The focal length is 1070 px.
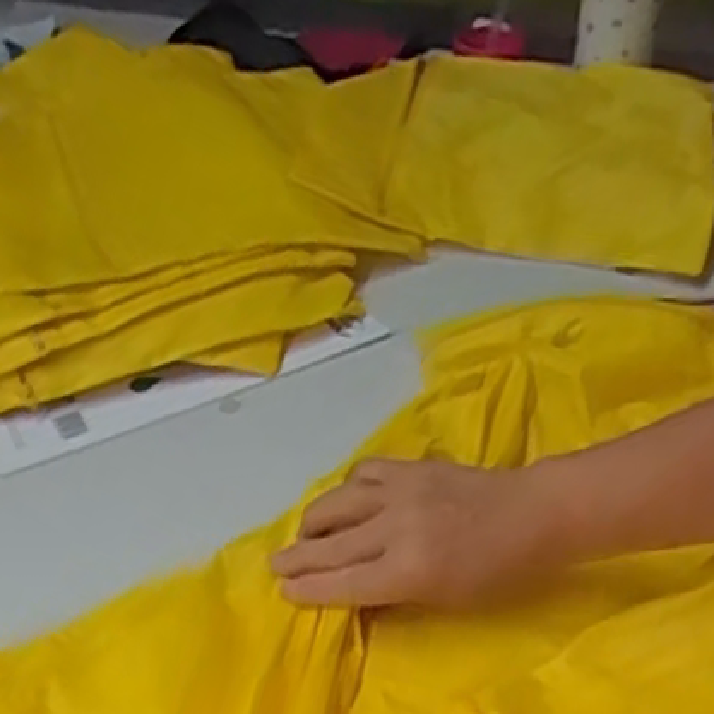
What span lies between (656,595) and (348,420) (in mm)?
253

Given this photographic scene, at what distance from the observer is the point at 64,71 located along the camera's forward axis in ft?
3.080

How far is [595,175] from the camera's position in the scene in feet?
2.834

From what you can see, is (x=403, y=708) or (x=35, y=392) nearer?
(x=403, y=708)

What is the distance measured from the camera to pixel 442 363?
0.715 metres

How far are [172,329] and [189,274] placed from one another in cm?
4.6

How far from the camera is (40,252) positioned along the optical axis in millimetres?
749

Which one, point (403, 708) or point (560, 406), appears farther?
point (560, 406)

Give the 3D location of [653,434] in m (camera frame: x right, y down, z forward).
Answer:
(0.137, 0.036, 0.501)

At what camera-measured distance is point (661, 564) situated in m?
0.543

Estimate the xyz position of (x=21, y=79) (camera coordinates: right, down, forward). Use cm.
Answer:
(-29.6, -24.5, 93.2)

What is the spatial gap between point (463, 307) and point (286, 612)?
0.351 meters

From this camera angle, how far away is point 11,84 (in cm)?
92.6

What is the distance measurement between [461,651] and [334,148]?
476 mm

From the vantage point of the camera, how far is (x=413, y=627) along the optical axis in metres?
0.551

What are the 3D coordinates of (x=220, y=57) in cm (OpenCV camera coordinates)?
(-12.5, -27.4, 97.6)

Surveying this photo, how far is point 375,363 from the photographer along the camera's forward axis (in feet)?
2.441

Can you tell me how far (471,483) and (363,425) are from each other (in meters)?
0.194

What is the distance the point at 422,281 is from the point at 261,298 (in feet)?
0.430

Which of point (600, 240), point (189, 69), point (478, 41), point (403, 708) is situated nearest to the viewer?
point (403, 708)

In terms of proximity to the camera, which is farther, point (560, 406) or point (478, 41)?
point (478, 41)

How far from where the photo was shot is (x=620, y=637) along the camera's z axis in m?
0.526

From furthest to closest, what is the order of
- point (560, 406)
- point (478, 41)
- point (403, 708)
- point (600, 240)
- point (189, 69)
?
point (478, 41) → point (189, 69) → point (600, 240) → point (560, 406) → point (403, 708)
